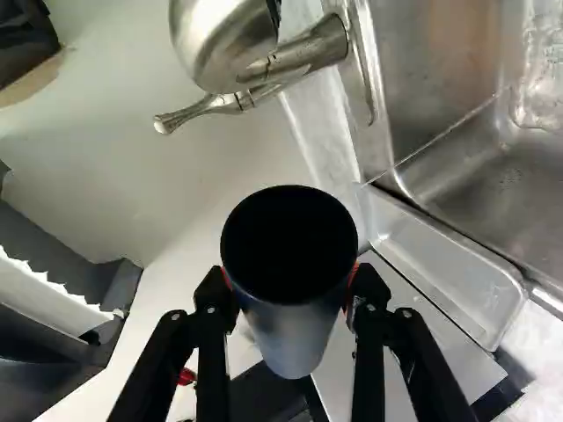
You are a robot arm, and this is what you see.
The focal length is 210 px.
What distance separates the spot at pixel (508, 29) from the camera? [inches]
It's about 10.4in away.
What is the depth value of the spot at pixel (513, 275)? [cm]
The depth is 22.3cm.
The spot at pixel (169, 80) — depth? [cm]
About 32.6cm from the camera.
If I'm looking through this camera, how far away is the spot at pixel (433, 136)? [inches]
It's roughly 13.5in from the lens.
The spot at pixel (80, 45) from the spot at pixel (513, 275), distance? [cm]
roughly 60.9cm
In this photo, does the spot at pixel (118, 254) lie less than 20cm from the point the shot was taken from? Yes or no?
no
